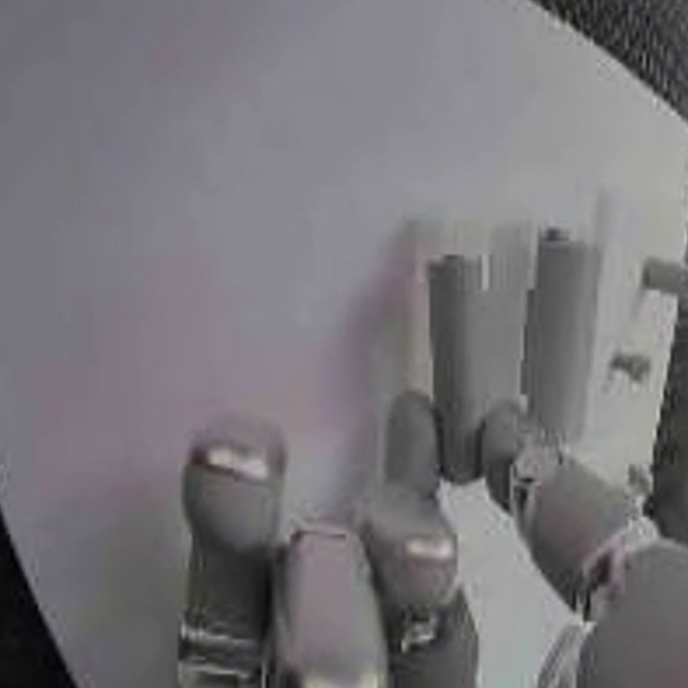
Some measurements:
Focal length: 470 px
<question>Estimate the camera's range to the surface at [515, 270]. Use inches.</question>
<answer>Close to 6.6 inches.</answer>
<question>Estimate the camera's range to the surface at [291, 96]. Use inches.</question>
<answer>Close to 4.4 inches.</answer>
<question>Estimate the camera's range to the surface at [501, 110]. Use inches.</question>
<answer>Close to 5.9 inches.</answer>
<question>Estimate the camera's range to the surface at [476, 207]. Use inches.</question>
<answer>Close to 5.9 inches.</answer>
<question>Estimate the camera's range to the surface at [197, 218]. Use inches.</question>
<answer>Close to 4.1 inches.</answer>
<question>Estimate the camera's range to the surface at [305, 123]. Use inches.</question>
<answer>Close to 4.5 inches.</answer>
